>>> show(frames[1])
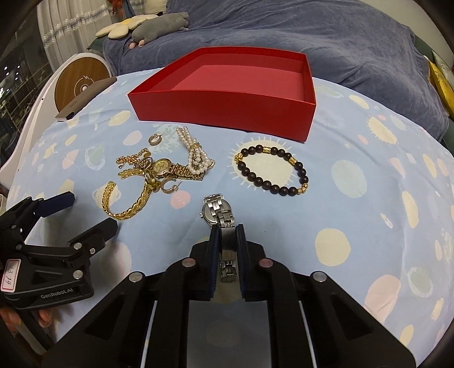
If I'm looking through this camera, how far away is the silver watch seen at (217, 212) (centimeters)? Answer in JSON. {"result_cm": 13.7}
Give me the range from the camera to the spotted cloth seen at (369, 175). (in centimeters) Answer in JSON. {"result_cm": 15.1}
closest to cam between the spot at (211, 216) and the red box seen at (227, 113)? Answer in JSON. {"result": "spot at (211, 216)"}
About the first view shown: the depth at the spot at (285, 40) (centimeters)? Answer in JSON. {"result_cm": 55.2}
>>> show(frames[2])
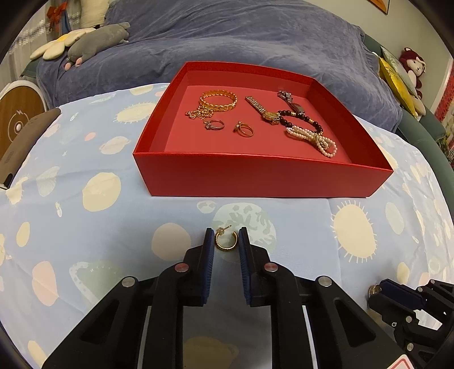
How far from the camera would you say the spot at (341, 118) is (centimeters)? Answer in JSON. {"result_cm": 20.5}
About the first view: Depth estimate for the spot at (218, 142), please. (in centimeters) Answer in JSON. {"result_cm": 19.0}
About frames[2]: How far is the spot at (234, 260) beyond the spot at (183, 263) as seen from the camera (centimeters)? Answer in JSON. {"result_cm": 3.4}
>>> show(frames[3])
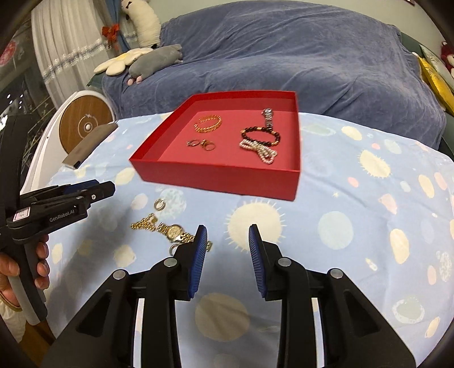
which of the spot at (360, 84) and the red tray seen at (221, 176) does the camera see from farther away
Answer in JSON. {"result": "spot at (360, 84)"}
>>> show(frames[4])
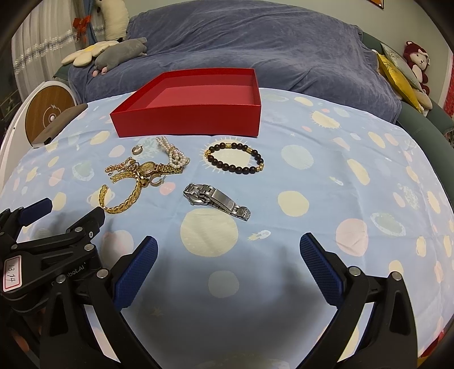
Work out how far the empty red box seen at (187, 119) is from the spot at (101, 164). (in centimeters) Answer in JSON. {"result_cm": 15.0}
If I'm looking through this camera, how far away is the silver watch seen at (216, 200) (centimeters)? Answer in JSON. {"result_cm": 16.2}
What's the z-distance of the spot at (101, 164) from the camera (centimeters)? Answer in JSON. {"result_cm": 21.7}
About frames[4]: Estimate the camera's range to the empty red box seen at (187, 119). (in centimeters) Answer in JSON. {"result_cm": 23.2}
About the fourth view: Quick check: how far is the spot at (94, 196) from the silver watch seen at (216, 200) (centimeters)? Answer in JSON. {"result_cm": 16.2}
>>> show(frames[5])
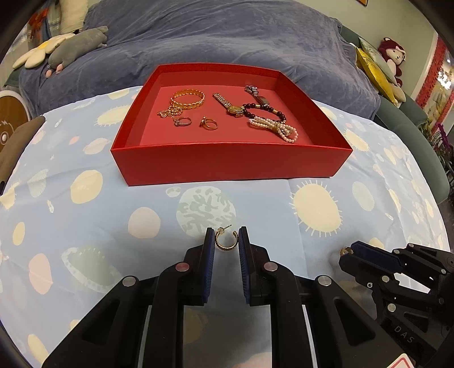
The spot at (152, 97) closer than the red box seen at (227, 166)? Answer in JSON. {"result": false}
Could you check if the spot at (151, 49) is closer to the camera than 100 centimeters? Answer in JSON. {"result": true}
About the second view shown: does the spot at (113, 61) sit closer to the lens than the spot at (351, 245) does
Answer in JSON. {"result": false}
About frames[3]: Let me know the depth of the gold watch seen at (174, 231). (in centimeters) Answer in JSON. {"result_cm": 20.3}
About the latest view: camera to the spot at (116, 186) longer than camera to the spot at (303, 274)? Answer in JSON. {"result": true}
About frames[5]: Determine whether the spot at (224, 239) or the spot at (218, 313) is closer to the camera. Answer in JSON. {"result": "spot at (218, 313)"}
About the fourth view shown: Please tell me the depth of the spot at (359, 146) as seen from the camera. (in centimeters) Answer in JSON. {"result_cm": 24.8}
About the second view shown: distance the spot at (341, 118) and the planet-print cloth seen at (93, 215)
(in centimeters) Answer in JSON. {"result_cm": 32.6}
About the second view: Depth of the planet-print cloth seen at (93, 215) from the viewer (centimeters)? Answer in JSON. {"result_cm": 12.2}
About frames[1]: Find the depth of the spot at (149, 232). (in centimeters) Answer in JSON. {"result_cm": 13.7}
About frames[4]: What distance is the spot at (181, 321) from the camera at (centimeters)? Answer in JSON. {"result_cm": 10.2}
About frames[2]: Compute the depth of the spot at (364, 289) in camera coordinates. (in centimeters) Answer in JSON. {"result_cm": 10.6}
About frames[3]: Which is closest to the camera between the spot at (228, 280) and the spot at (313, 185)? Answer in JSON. {"result": "spot at (228, 280)"}
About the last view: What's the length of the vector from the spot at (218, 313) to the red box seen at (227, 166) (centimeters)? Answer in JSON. {"result_cm": 12.2}
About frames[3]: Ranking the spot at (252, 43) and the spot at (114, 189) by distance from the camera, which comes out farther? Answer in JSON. {"result": "spot at (252, 43)"}
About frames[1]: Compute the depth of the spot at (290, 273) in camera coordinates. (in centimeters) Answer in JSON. {"result_cm": 6.8}
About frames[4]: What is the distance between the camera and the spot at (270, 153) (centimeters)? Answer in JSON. {"result_cm": 22.7}
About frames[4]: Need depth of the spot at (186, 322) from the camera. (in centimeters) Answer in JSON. {"result_cm": 10.2}
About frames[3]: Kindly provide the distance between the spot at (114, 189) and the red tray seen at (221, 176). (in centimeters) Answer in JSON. {"result_cm": 13.4}
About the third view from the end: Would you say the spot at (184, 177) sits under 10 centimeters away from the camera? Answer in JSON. {"result": false}
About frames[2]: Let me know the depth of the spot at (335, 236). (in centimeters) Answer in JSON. {"result_cm": 13.7}
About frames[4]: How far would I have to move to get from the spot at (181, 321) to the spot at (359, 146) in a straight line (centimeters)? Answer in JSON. {"result_cm": 36.3}
